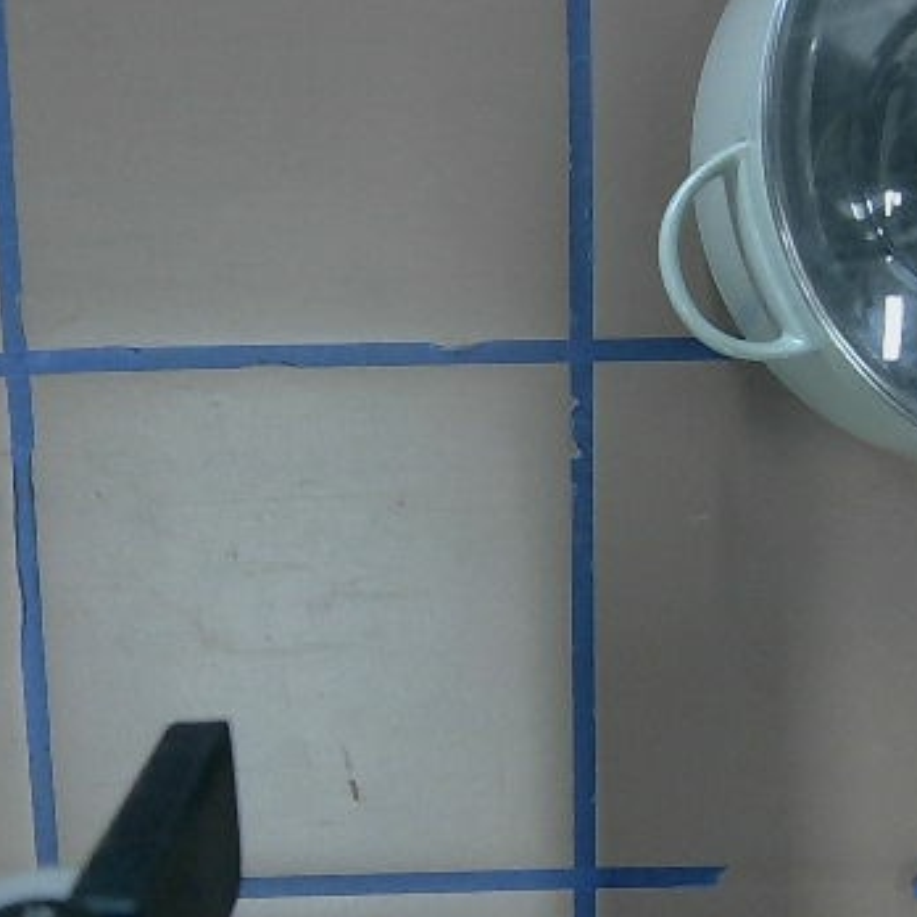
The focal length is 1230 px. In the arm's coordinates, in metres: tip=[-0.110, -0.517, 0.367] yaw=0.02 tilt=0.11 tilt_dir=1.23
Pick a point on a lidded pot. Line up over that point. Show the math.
Lidded pot: pixel (786, 325)
Where the gripper would land: (527, 453)
Offset right in the image ≈ 0.083 m
Offset up in the image ≈ 0.053 m
Image right, in the arm's axes = (cos(yaw), sin(yaw)) = (cos(0.02), sin(0.02)) = (1.000, 0.020)
Image up, in the arm's axes = (-sin(yaw), cos(yaw)) = (-0.020, 1.000)
Move = offset right × image right + offset up × image up = 0.083 × (1.000, 0.020) + 0.053 × (-0.020, 1.000) = (0.082, 0.055) m
Target = tip + move = (-0.110, -0.517) + (0.082, 0.055) = (-0.028, -0.462) m
Length of the move = √(0.082² + 0.055²) = 0.099 m
Lined up before the move (within 0.02 m)? 0.099 ≥ 0.02, so no
